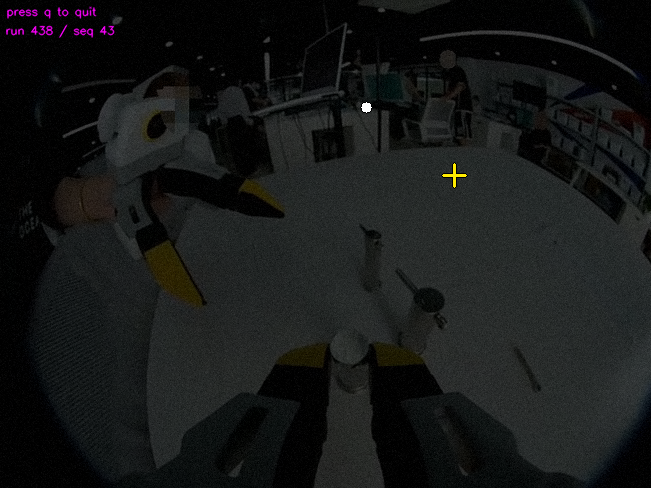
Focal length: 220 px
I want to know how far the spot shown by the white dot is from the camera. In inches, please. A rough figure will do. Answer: The depth is 77 inches.
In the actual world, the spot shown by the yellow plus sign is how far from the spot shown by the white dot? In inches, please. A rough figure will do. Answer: The distance is about 81 inches.
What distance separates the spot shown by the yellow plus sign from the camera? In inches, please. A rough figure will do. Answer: Looks like 16 inches.
